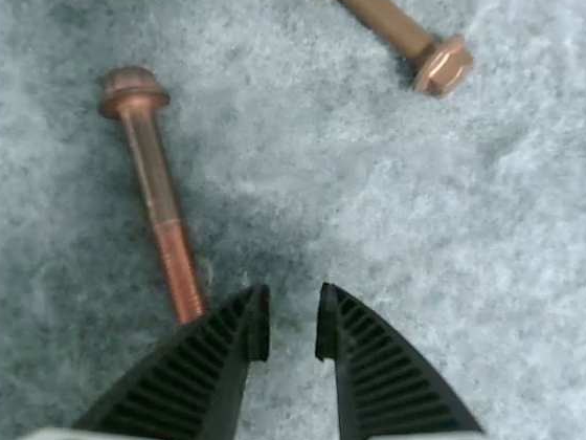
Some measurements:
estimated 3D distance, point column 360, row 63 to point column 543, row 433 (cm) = 12
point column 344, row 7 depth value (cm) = 15
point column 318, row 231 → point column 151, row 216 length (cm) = 5
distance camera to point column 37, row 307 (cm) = 14
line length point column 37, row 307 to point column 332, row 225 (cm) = 9
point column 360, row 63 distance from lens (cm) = 15
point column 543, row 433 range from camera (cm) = 13
